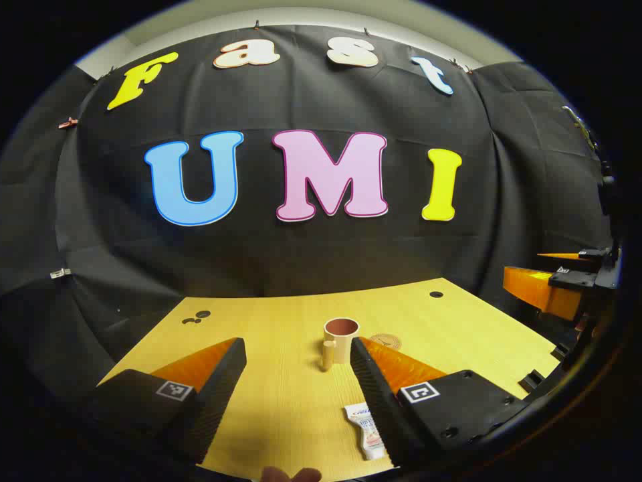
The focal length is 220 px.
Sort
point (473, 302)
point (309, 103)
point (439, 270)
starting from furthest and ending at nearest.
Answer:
1. point (439, 270)
2. point (473, 302)
3. point (309, 103)

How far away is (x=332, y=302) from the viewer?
0.69m

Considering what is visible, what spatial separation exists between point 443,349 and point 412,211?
0.50m

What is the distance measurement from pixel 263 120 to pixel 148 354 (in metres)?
0.81

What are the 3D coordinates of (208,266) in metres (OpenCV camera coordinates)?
(-0.379, 0.098, 0.646)

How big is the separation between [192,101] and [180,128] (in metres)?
0.12

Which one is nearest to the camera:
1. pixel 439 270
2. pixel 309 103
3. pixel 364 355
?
pixel 364 355

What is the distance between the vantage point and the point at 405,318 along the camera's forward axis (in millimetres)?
560

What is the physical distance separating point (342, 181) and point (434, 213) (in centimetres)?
37.1

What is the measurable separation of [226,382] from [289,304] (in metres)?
0.63

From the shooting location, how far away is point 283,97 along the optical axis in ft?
1.65

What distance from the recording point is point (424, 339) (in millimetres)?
453

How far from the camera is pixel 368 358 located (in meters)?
0.11

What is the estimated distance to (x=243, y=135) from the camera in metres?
0.52

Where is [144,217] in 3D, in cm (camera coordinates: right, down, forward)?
(-57.4, -9.2, 52.5)

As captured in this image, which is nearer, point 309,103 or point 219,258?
point 309,103

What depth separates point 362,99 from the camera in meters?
0.54

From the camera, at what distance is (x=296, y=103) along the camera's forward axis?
0.52m

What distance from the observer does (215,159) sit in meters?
0.53

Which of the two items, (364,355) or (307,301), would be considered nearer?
(364,355)

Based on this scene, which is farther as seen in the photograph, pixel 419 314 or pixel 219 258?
pixel 219 258

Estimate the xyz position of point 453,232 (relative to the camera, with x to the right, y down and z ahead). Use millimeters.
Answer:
(537, -41, 744)

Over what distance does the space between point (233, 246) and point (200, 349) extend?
37.2 centimetres
